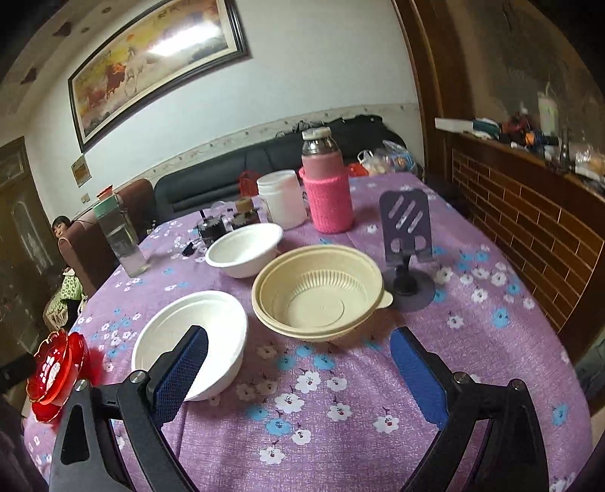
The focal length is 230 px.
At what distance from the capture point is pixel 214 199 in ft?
4.877

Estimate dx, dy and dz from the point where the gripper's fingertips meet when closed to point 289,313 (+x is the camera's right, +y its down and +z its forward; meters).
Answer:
(-0.013, 0.028, 0.157)

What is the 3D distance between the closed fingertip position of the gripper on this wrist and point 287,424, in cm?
12.1

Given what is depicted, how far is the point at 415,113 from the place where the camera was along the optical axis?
1.354 metres

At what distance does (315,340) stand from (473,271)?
228mm

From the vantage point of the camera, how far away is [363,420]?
6.42 inches

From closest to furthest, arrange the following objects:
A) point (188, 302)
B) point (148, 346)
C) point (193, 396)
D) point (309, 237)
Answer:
point (193, 396)
point (148, 346)
point (188, 302)
point (309, 237)

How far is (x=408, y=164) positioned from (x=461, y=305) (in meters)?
1.017

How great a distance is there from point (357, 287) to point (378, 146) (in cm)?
132.6

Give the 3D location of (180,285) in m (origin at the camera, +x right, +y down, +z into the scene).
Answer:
(-0.222, 0.044, 0.396)

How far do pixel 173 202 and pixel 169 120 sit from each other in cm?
69.8

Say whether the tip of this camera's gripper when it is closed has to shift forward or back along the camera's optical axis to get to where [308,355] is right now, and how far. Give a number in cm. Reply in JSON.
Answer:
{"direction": "forward", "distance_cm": 10.5}

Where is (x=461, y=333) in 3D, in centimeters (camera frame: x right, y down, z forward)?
(17.8, 7.9, 19.9)

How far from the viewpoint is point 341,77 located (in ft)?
4.105

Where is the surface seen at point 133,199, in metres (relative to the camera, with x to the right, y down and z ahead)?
(-1.290, -0.487, 1.432)

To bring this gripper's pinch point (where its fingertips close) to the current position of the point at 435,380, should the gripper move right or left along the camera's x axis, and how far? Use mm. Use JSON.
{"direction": "right", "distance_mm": 47}

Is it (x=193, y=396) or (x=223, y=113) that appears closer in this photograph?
(x=193, y=396)

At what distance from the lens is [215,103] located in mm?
1347

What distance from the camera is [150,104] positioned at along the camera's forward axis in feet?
4.170

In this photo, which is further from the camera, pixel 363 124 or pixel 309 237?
pixel 363 124

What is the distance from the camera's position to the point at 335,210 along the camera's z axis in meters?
0.390

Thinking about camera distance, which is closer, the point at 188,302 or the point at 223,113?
the point at 188,302

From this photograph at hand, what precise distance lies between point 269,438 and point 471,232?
0.409 meters

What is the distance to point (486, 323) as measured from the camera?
194mm

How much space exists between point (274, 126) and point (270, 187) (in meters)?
1.342

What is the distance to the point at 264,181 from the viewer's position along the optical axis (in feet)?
1.442

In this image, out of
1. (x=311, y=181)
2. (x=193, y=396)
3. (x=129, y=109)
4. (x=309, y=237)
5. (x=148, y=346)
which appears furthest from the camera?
(x=129, y=109)
